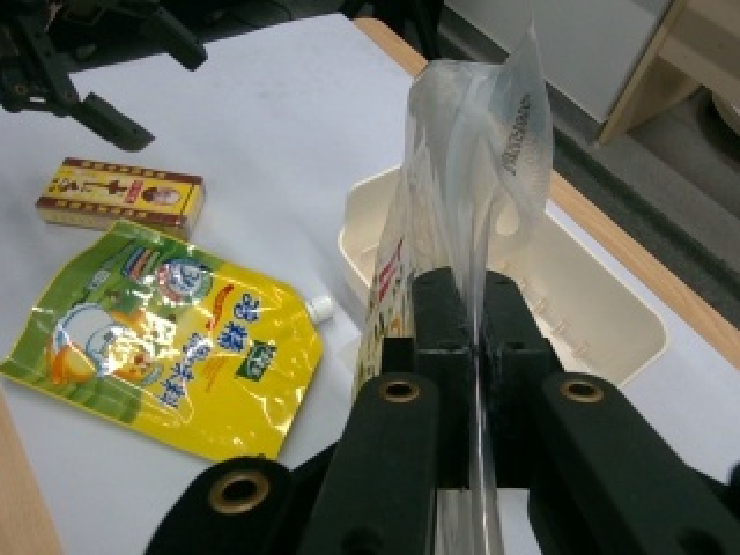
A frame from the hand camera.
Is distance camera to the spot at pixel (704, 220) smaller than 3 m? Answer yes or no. yes
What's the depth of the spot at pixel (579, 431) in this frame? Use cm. 5.9 cm
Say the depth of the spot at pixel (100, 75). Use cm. 57.2 cm
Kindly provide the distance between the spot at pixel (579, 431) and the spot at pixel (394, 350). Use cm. 3.8 cm
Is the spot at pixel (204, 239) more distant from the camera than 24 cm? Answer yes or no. yes
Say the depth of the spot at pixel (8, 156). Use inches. 19.4 in
